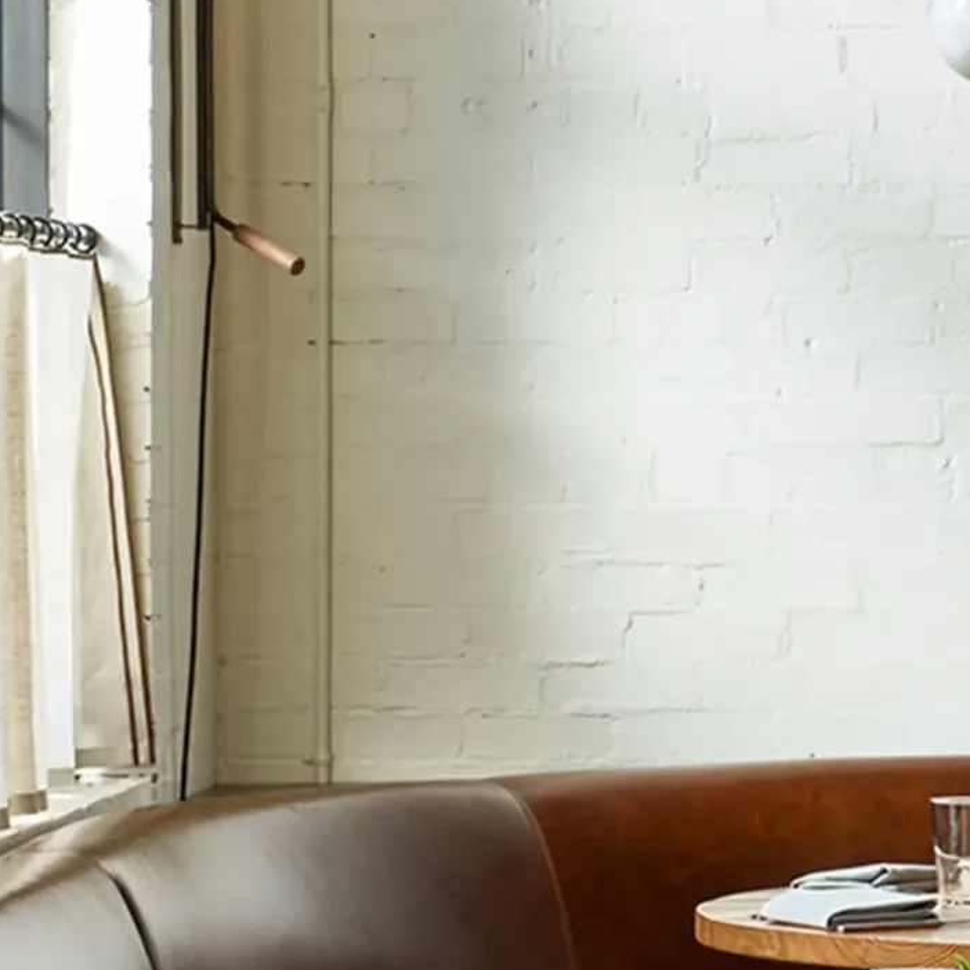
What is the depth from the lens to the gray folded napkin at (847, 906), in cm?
510.5
